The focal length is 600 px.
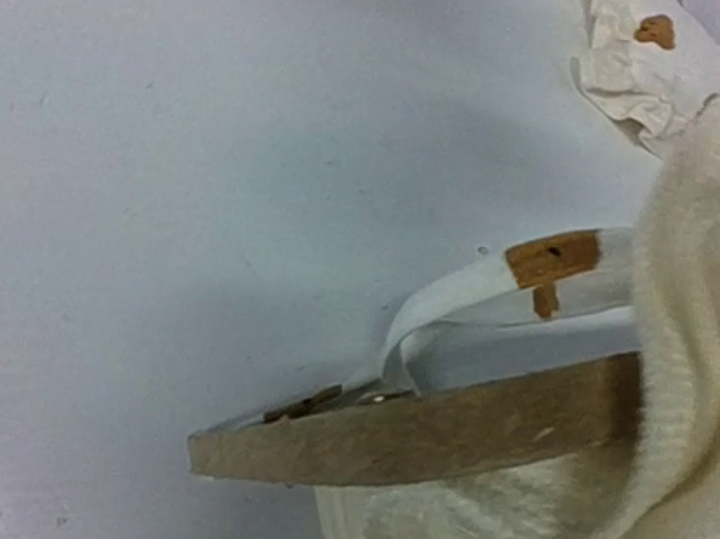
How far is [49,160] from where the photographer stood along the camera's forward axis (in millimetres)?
200

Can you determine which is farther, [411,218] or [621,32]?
[621,32]

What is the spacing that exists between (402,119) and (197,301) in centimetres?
13.8

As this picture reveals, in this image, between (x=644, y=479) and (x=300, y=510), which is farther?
(x=300, y=510)

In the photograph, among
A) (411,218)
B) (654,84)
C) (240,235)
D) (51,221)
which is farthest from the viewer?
(654,84)

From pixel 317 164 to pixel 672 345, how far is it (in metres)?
0.203

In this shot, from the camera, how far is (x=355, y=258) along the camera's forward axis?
25.0 cm

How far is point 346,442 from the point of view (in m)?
0.091

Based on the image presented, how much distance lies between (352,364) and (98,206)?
4.50 inches

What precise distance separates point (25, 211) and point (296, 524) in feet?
0.488

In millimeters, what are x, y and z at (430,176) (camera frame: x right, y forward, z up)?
(33, 283, 45)

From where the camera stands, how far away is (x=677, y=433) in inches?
2.60

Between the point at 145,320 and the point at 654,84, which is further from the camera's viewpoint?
the point at 654,84

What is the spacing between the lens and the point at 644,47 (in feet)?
1.194

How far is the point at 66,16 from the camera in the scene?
219 millimetres

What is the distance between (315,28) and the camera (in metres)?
0.279

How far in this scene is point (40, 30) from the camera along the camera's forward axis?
211 millimetres

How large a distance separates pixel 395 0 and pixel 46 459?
0.925 ft

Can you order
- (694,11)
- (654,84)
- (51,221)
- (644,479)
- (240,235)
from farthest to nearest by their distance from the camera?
(694,11) → (654,84) → (240,235) → (51,221) → (644,479)

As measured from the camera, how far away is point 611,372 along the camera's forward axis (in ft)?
0.237

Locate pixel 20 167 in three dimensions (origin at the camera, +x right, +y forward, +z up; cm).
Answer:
(-12.4, 19.4, 3.9)

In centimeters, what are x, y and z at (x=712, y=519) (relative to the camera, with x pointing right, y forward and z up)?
(4.7, 6.5, -3.3)

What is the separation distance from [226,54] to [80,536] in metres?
0.200
